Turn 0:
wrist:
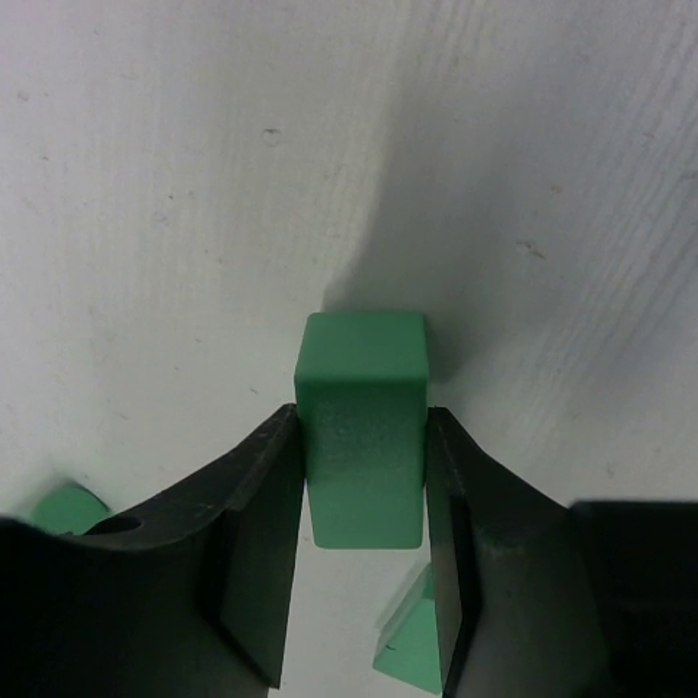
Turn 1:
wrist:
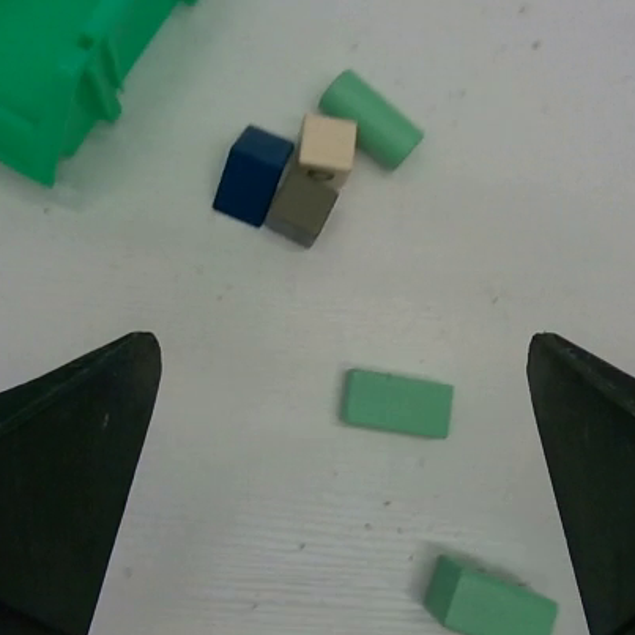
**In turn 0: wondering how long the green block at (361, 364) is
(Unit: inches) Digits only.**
2.6

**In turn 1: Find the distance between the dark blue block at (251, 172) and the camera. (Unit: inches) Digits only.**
12.8

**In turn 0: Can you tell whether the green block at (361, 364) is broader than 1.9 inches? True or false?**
False.

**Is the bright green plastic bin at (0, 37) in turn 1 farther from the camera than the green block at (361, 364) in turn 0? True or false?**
True.

